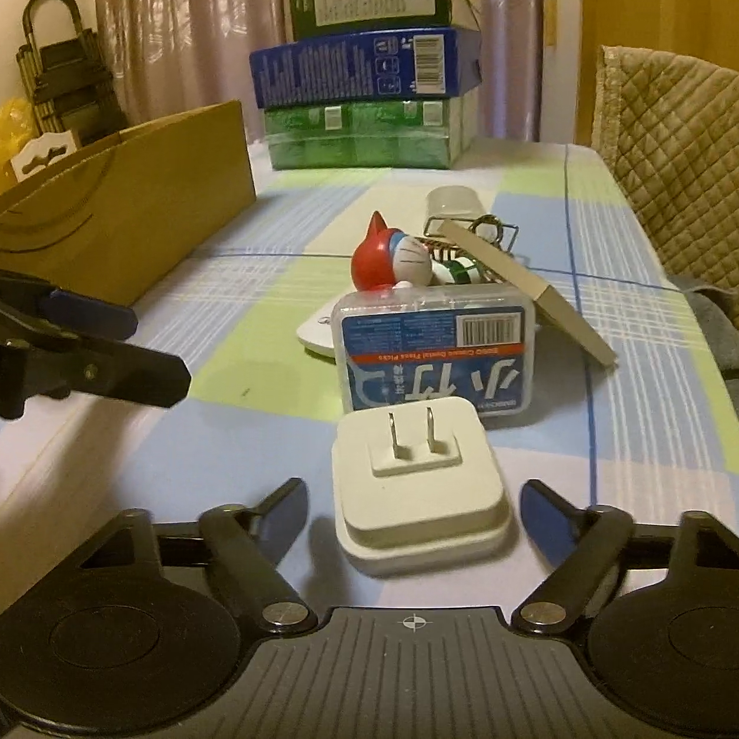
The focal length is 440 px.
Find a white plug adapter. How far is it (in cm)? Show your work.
Pixel: (419, 495)
Edges: (334, 497), (500, 473)
Apparent size = sqrt((500 - 334)^2 + (497 - 473)^2) = 168 px
Actual size ≈ 5.7 cm
Depth = focal length * actual size / apparent size = 440 * 5.7 / 168 = 14.9 cm
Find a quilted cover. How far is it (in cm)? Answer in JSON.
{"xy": [713, 163], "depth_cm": 51.6}
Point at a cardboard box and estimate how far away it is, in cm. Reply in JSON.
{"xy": [102, 222], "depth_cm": 26.4}
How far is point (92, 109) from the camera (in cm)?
131.5
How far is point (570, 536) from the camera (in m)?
0.101
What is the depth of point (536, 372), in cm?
23.2
